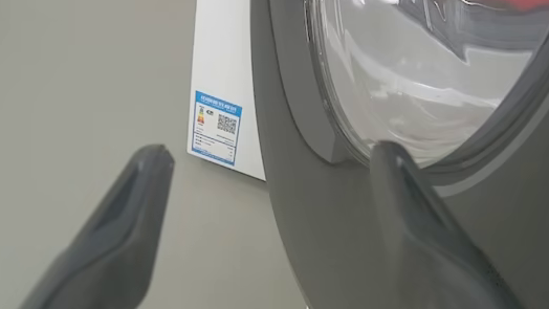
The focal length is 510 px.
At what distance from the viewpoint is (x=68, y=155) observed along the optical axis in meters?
0.687

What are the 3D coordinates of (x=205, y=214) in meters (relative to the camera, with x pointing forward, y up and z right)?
(0.677, -0.078, -0.090)

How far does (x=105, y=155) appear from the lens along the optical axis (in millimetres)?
702

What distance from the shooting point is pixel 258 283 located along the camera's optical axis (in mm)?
627

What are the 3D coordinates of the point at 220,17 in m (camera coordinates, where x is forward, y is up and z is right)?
(0.553, 0.152, -0.060)

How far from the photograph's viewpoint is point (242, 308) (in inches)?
23.63

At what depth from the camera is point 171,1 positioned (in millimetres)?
1026

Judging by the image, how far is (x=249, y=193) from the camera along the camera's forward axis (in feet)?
2.367

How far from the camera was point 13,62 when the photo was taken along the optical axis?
2.576ft

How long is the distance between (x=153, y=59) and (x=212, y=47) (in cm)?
32.0

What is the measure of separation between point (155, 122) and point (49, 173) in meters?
0.173

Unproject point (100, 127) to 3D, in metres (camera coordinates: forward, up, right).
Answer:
(0.735, 0.040, -0.253)

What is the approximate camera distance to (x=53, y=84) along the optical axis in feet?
2.543

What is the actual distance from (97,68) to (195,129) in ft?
0.824

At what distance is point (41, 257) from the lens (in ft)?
1.887
